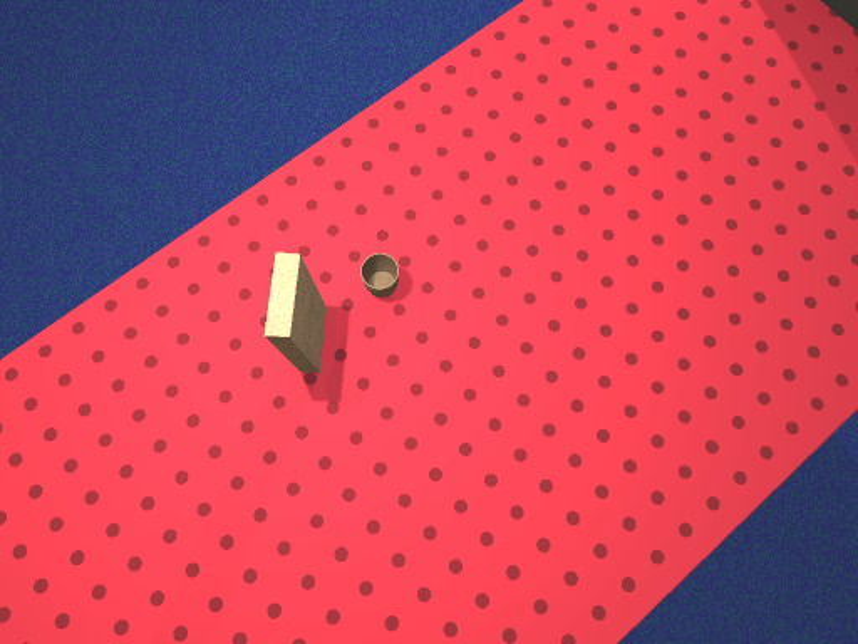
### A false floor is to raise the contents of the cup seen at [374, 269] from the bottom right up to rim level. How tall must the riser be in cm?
5.0

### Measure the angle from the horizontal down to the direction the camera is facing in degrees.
75

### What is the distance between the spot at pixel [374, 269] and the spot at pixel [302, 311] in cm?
17.3

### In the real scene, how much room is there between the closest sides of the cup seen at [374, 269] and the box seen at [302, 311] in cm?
5.4

